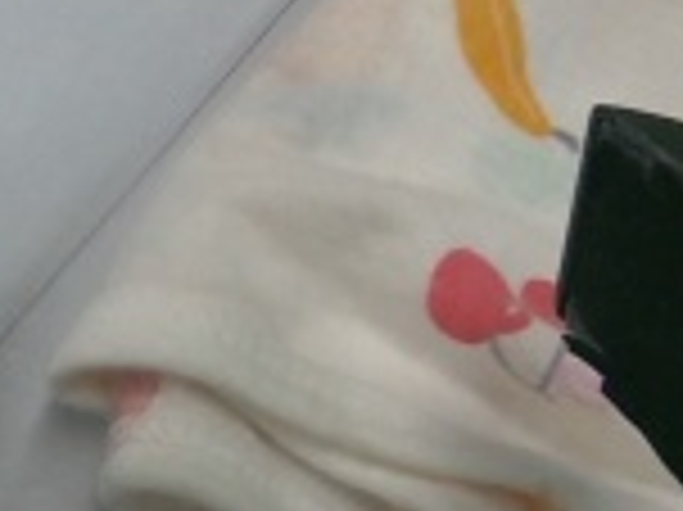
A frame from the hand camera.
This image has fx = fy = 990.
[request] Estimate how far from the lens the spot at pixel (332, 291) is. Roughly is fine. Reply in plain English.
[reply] It's roughly 13 cm from the lens.
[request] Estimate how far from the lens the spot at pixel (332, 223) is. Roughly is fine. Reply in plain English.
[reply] It's roughly 14 cm from the lens.
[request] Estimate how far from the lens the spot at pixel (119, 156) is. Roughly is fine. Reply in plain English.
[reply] It's roughly 15 cm from the lens.
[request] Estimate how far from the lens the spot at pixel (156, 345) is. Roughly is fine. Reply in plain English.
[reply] It's roughly 12 cm from the lens.
